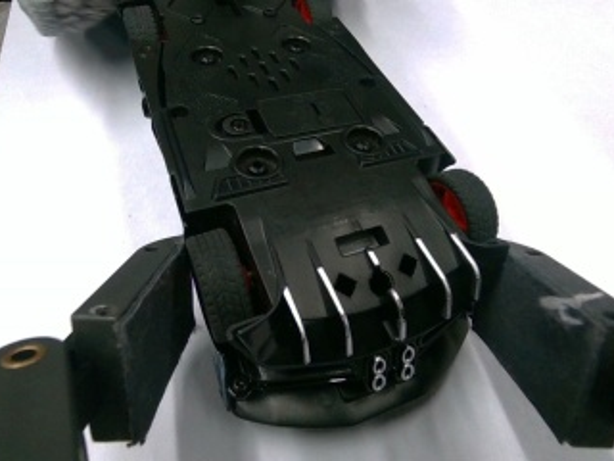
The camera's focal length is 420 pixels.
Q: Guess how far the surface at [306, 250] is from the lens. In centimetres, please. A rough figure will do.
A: I'd estimate 8 centimetres.
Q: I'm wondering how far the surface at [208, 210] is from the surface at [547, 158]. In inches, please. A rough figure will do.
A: Roughly 5 inches in a straight line.
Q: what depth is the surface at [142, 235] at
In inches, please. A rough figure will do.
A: That's 5 inches.
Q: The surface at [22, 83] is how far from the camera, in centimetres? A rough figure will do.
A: About 16 centimetres from the camera.
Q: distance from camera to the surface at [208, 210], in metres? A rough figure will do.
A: The depth is 0.08 metres.
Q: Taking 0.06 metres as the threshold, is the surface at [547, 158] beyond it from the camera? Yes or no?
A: yes
